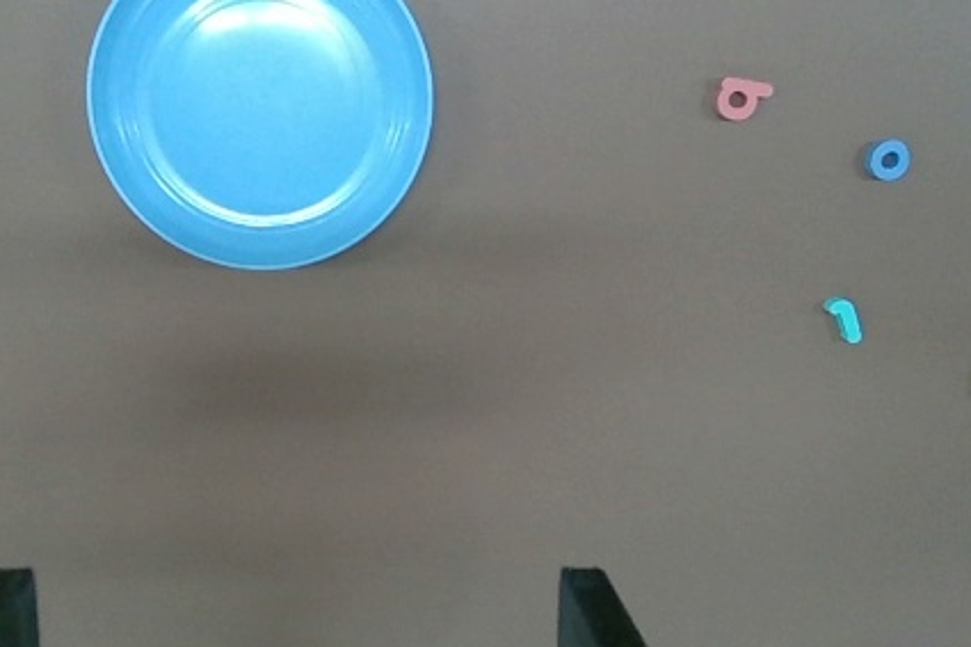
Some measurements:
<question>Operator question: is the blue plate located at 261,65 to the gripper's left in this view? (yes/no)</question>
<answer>Yes.</answer>
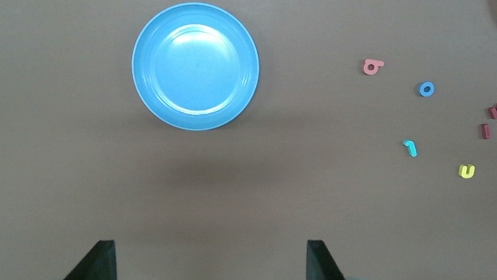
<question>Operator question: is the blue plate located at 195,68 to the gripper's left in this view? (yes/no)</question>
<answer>Yes.</answer>
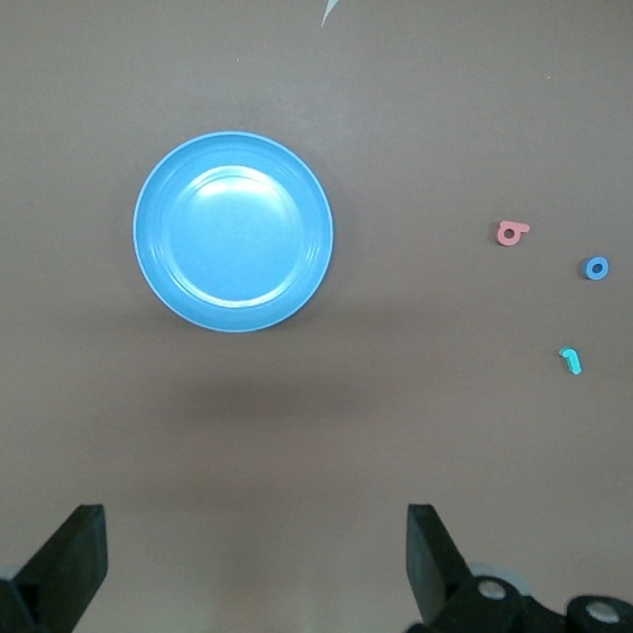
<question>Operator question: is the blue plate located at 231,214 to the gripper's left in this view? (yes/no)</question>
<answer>Yes.</answer>
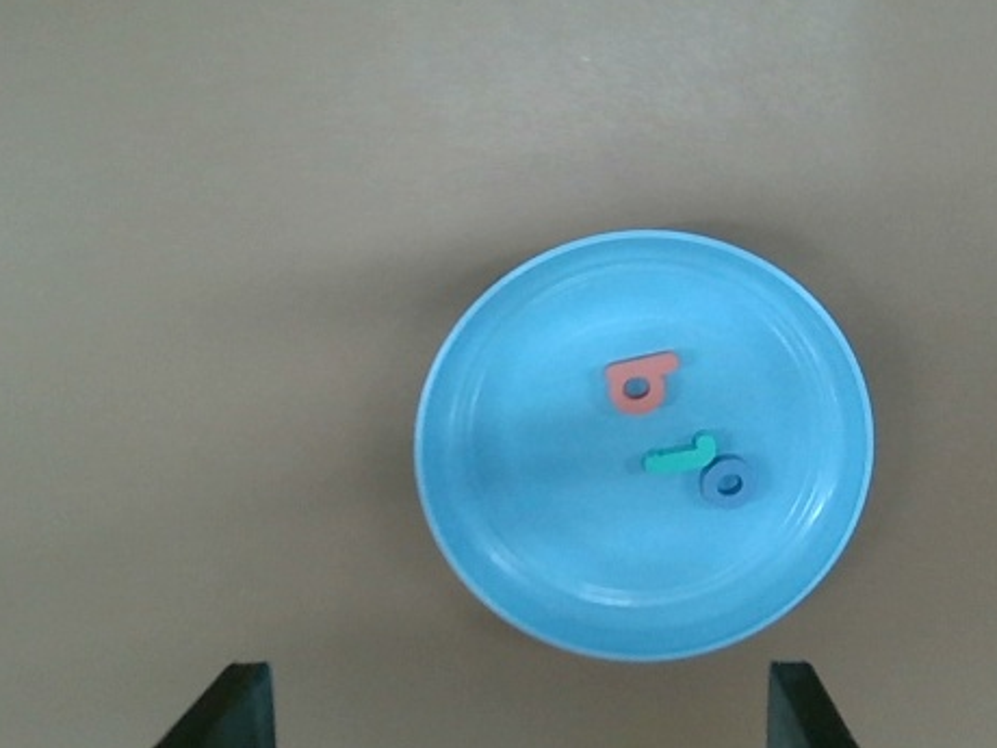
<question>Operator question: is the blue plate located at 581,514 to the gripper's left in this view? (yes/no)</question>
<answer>No.</answer>
